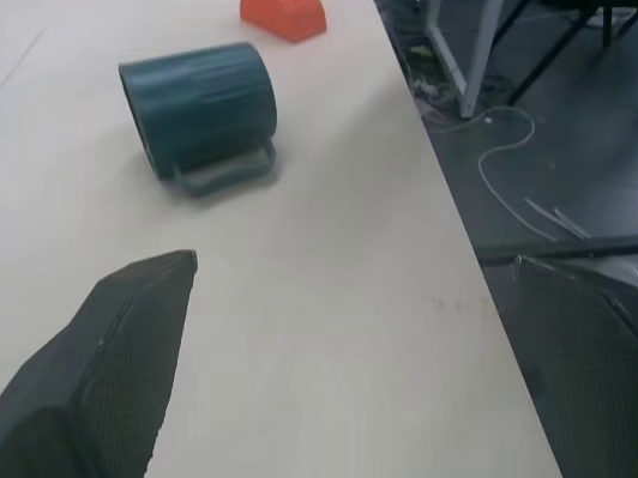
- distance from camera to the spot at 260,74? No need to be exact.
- 0.33 m
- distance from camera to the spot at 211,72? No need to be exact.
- 0.32 m
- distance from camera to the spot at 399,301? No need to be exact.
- 0.28 m
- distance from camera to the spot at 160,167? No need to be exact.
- 0.33 m
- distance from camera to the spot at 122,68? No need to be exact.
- 0.32 m
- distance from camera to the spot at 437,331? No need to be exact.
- 0.27 m
